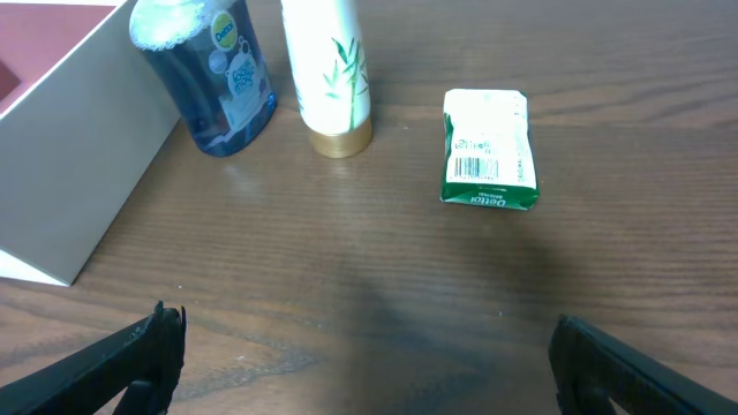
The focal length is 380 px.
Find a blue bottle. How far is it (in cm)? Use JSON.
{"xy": [193, 36], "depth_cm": 21.5}
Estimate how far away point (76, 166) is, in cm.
22.3
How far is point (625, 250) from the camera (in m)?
0.216
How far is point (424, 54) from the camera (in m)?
0.340
